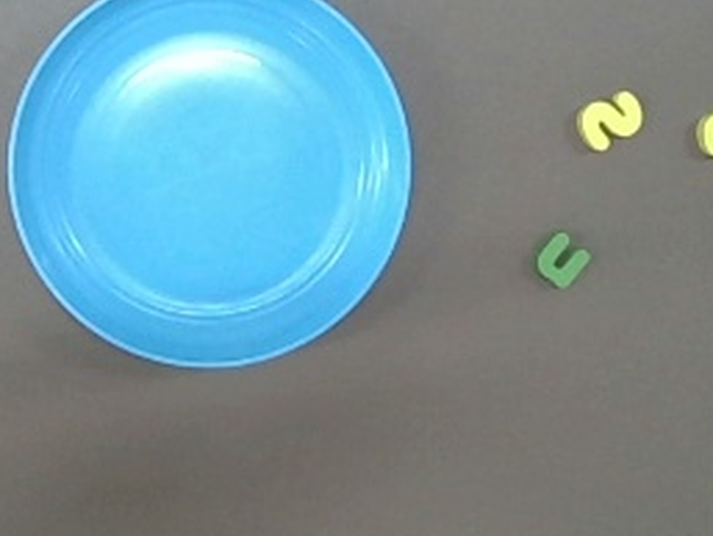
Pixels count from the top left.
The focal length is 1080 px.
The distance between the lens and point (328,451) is 23.0 inches.
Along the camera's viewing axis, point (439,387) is 23.2 inches out.
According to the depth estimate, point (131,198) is 21.0 inches from the camera.
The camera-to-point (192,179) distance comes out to 21.2 inches.
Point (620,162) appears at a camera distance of 23.1 inches.
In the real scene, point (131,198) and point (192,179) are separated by 1.3 inches, point to point.
